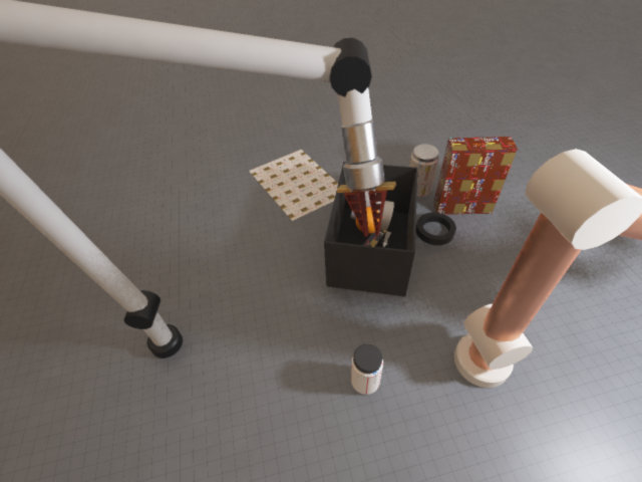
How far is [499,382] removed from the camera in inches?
30.78

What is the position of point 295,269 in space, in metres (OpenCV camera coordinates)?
(-0.068, 0.076, 1.032)

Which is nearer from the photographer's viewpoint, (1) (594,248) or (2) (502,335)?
(2) (502,335)

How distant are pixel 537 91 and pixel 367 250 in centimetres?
125.9

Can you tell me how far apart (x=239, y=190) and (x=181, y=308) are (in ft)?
1.490

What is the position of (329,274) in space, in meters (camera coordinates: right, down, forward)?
(0.021, 0.083, 0.950)

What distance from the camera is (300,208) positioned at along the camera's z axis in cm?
119.1

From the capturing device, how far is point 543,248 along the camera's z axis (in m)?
0.531

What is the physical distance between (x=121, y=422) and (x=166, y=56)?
2.334 feet

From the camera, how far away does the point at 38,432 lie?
78.2 cm

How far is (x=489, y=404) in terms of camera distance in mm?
781

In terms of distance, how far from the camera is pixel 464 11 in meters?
2.250

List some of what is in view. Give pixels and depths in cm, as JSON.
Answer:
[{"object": "jar", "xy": [425, 166], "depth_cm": 110.8}, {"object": "box", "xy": [473, 174], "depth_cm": 103.4}]

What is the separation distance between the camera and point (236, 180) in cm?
129.7

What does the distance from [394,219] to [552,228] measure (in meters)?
0.641

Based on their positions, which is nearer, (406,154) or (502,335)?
(502,335)

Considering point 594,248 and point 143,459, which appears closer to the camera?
point 143,459

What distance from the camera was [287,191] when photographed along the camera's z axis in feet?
4.092
